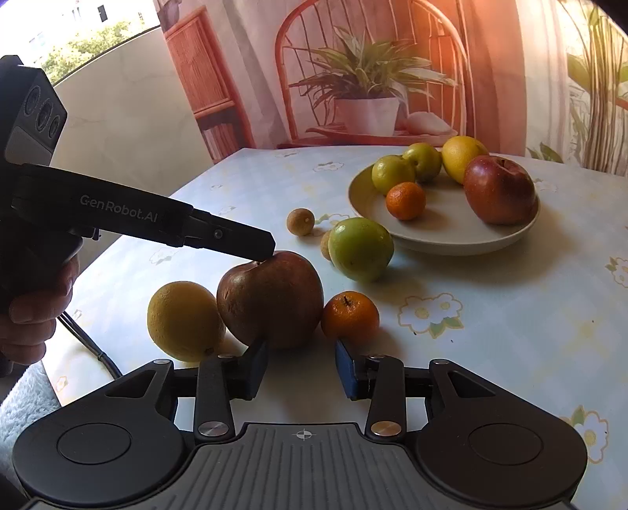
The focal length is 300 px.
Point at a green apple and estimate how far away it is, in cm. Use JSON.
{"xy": [360, 246], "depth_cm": 19.4}
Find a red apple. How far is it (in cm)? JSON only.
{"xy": [500, 192], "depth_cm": 18.6}
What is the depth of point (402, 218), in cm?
25.3
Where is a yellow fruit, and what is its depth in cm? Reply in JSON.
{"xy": [459, 151], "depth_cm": 25.7}
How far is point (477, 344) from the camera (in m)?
0.154
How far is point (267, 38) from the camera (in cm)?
48.1
